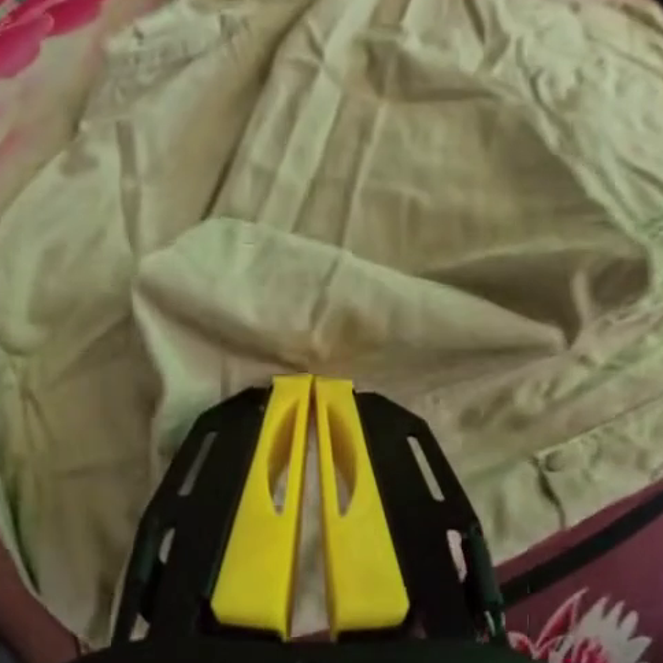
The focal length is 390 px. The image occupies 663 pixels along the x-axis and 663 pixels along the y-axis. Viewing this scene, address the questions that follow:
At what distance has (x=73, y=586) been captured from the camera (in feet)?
0.498

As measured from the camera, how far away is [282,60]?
0.864 feet

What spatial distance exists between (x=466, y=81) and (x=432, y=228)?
0.149 m

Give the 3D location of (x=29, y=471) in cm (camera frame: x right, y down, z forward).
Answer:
(-18.3, 7.9, 17.8)

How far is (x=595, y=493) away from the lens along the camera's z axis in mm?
157

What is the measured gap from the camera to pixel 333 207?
0.229 meters

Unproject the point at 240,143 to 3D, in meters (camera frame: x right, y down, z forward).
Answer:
(-0.061, -0.131, 0.247)

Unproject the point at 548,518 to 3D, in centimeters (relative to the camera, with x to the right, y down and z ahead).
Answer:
(10.6, 8.6, 15.5)

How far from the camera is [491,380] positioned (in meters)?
0.183

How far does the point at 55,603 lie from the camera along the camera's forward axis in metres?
0.145

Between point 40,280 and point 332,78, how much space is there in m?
0.247

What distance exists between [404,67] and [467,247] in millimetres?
170

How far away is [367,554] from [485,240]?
19.2 centimetres

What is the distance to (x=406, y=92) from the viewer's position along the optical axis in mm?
257

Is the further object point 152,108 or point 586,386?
point 152,108

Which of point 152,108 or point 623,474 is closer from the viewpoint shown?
point 623,474

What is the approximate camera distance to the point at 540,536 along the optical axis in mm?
154

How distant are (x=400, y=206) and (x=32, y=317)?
0.777 feet

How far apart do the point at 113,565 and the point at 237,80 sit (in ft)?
1.101

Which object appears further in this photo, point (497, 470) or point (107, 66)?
point (107, 66)

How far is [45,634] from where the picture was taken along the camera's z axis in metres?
0.166
